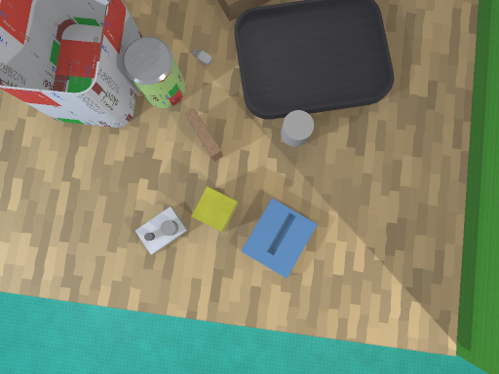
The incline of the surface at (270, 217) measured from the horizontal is 0°.
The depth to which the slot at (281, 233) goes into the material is 8 mm.
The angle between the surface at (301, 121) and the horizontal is 0°.
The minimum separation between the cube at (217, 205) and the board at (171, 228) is 23 mm.
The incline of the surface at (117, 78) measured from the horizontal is 90°.
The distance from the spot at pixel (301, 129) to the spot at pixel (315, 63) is 142 mm.
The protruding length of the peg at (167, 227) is 25 mm.
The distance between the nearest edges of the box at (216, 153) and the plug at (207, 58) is 94 mm.
